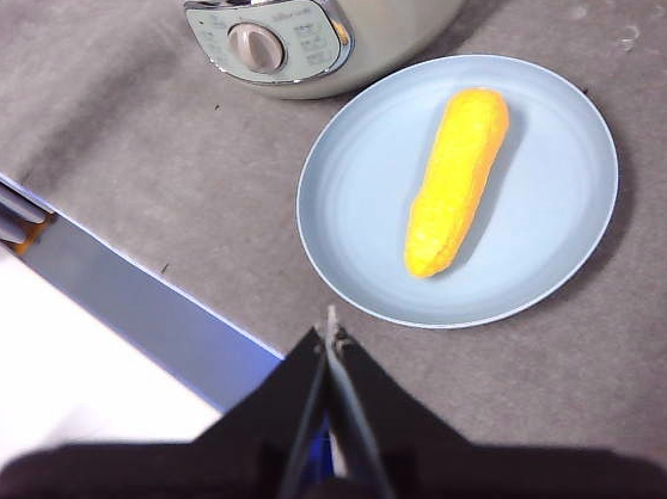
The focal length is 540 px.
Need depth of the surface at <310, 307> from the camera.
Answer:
It's about 0.359 metres away.
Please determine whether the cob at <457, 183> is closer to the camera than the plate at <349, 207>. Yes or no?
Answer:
yes
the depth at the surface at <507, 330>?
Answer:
Depth: 0.311 metres.
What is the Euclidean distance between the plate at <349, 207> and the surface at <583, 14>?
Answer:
Estimated: 0.221 metres.
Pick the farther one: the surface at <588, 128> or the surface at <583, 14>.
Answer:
The surface at <583, 14>.
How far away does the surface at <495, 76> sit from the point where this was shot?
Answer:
It's about 0.372 metres away.
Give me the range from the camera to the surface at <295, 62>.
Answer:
Looks like 0.370 metres.
